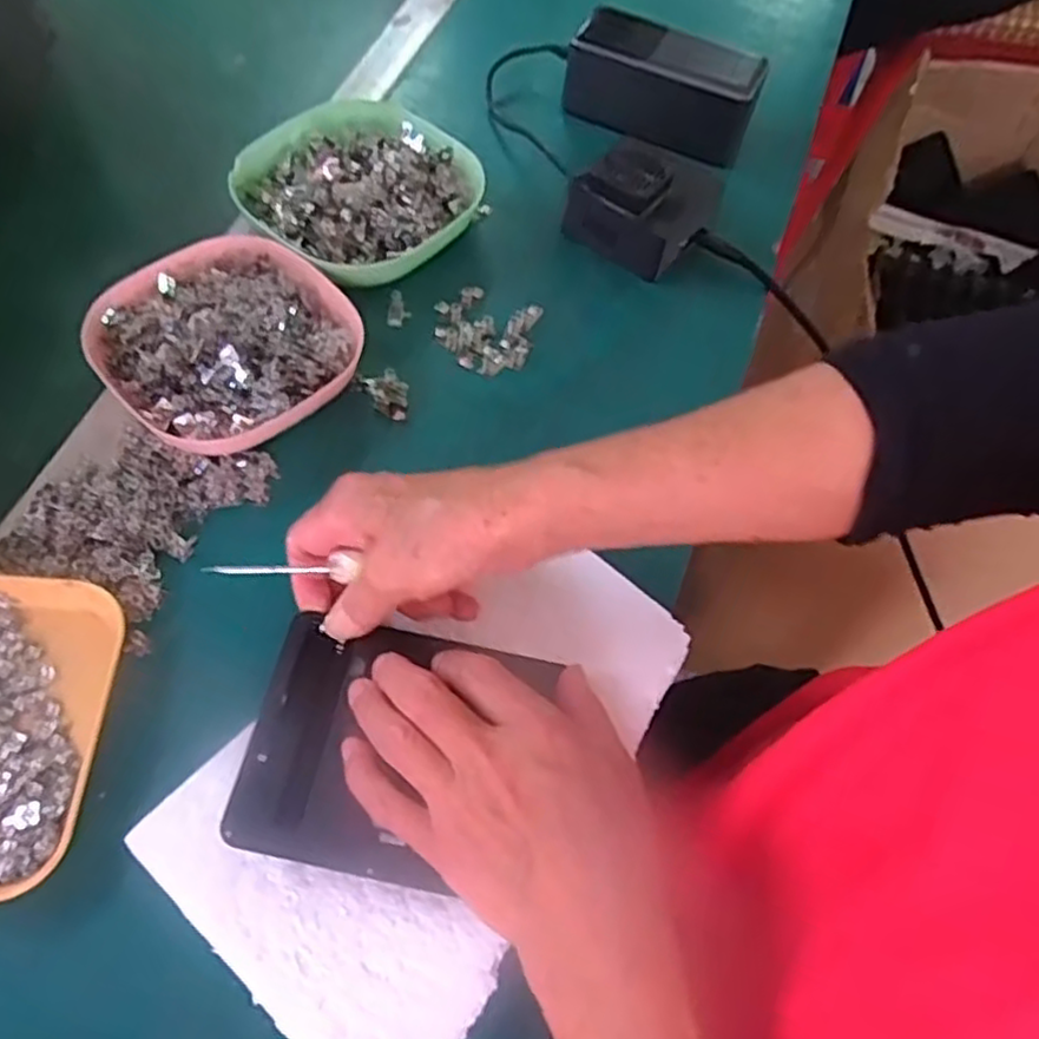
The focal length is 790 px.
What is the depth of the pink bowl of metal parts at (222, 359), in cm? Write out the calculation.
Endpoints: (125, 408), (324, 275)
Physical size ~ 13.5 cm
Size in the image = sqrt((324 - 125)**2 + (408 - 275)**2) = 239 px
Distance from the camera = focal length * physical size / size in the image = 790 * 13.5 / 239 = 44.6 cm
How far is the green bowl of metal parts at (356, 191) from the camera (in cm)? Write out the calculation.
Endpoints: (273, 128), (451, 245)
Physical size ~ 13.7 cm
Size in the image = sqrt((451 - 273)**2 + (245 - 128)**2) = 213 px
Distance from the camera = focal length * physical size / size in the image = 790 * 13.7 / 213 = 50.8 cm
